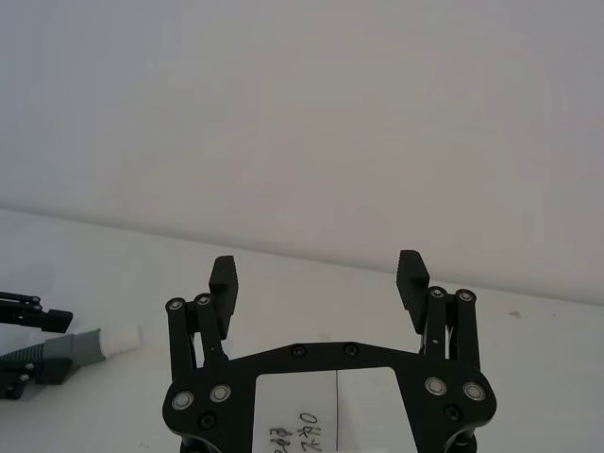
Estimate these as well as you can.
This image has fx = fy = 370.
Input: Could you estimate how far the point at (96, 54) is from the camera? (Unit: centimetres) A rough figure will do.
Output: 34 cm.
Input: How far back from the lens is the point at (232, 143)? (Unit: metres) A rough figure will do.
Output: 0.36 m.
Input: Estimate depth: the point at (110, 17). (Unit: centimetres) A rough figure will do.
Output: 32 cm.
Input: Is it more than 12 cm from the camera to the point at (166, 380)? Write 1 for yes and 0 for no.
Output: 1
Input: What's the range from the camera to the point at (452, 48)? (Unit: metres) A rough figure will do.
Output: 0.28 m.
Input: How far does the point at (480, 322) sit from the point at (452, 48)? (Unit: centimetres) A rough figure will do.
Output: 23 cm.
